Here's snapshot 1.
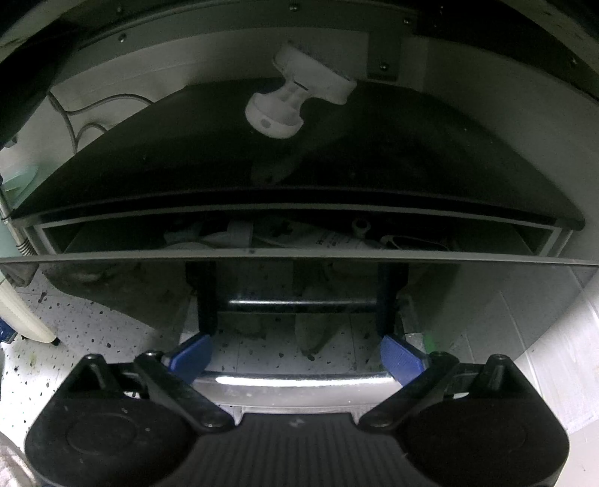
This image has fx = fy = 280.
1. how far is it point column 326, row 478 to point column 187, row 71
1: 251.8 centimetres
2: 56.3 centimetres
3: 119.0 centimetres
2
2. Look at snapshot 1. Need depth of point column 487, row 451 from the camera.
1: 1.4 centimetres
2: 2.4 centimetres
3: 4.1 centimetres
3
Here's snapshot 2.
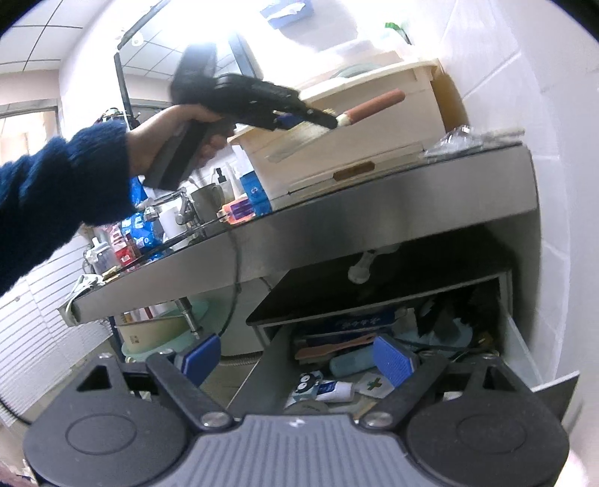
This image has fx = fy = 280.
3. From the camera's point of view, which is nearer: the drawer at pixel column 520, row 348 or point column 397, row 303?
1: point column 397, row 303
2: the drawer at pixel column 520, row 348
2
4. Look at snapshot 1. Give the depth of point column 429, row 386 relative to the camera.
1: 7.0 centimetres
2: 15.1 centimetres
1
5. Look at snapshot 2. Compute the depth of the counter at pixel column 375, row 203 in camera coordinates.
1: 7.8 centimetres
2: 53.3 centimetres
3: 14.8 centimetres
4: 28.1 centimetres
4
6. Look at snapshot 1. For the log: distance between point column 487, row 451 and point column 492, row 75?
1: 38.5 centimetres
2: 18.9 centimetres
1
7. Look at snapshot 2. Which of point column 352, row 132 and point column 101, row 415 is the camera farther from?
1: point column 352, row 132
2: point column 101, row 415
1
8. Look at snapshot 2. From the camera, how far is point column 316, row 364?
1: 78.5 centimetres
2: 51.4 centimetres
2
